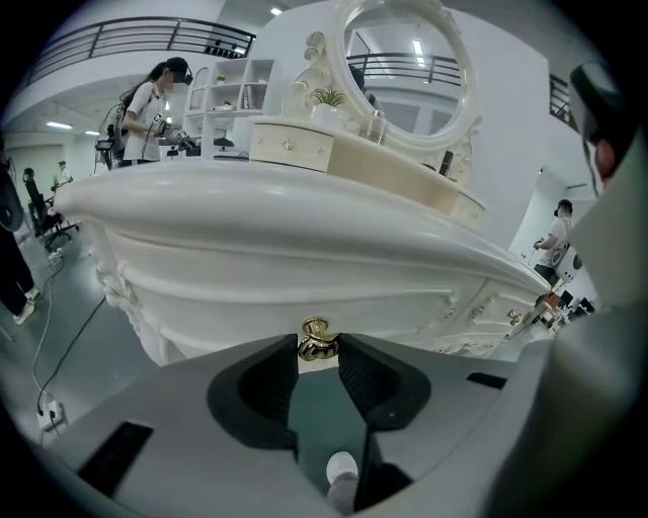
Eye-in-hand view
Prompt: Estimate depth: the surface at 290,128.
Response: The surface at 290,128 has a depth from the camera of 9.3 inches.

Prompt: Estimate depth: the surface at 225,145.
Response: The surface at 225,145 has a depth from the camera of 74.4 inches.

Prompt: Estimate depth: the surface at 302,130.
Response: The surface at 302,130 has a depth from the camera of 9.5 inches.

